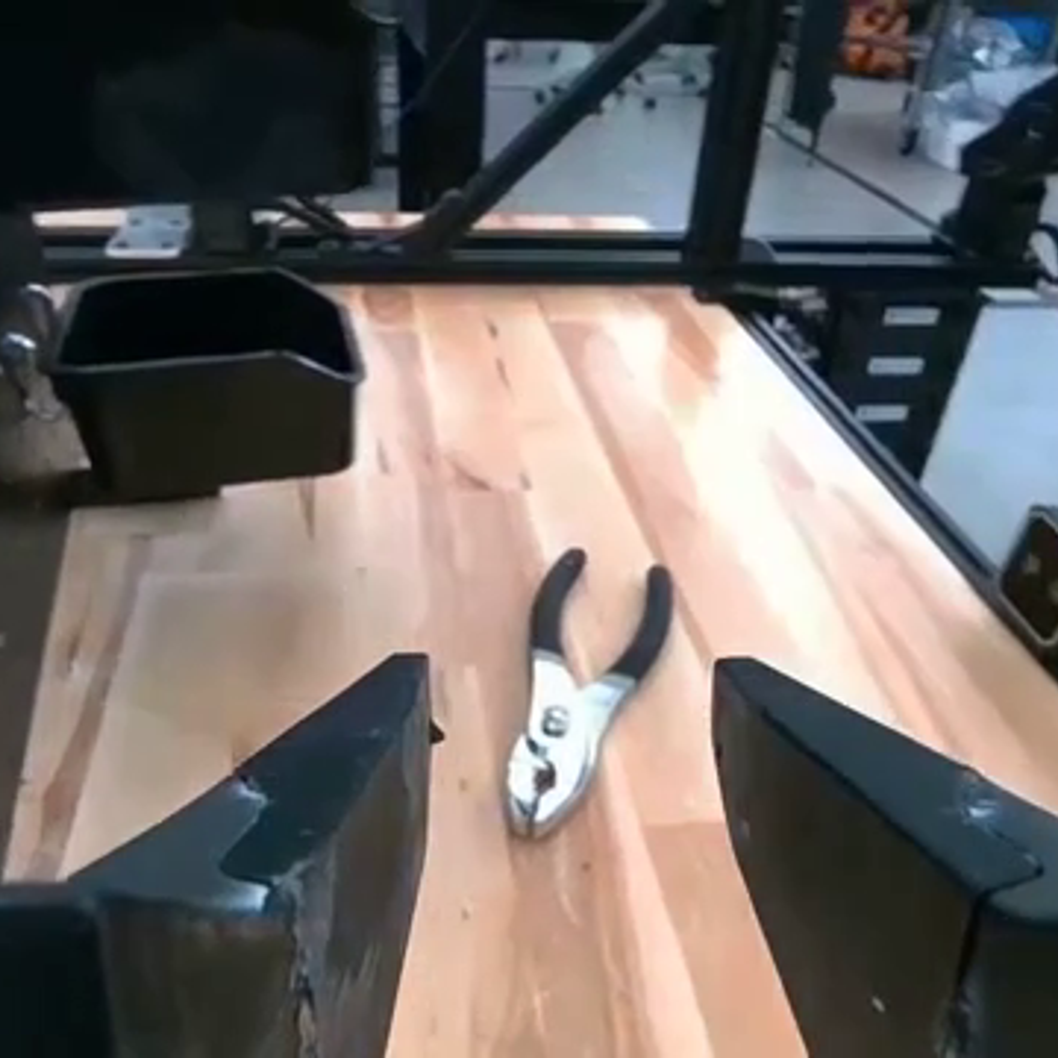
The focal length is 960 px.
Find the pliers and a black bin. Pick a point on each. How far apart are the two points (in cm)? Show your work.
Pliers: pixel (571, 709), depth ≈ 33.1 cm
Black bin: pixel (207, 371), depth ≈ 32.5 cm
Difference across the image ≈ 17.0 cm
Depth difference = 33.1 - 32.5 = 0.6 cm
Straight-line distance = √(difference across the image² + depth difference²) = √(17.0² + 0.6²) = 17.0 cm
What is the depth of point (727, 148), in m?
0.665
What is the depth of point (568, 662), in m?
0.365
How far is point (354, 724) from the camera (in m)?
0.085
